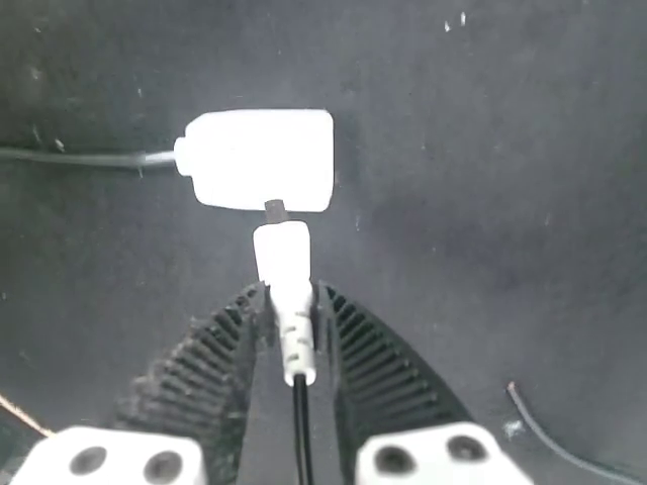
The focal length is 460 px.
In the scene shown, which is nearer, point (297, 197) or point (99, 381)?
point (297, 197)

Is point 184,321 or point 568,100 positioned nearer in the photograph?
point 568,100

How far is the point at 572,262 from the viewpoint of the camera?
0.19 m

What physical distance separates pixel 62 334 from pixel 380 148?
176 mm

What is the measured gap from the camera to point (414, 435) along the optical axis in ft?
0.26

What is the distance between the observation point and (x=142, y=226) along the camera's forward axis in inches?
7.62

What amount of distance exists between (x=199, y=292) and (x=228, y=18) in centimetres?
11.4

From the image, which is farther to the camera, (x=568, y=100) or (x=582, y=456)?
(x=582, y=456)

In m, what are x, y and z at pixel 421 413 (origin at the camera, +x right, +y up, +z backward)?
(0.019, -0.033, -0.085)

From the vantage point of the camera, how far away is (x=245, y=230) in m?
0.19

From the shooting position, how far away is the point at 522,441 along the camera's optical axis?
0.24m

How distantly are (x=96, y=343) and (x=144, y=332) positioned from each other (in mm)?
26

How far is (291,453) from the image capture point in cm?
25.5

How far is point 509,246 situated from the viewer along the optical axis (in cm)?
18.8

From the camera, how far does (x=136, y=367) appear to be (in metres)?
0.23

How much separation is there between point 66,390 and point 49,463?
197 millimetres

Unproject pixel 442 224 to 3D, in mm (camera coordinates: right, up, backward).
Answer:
(50, 4, -185)
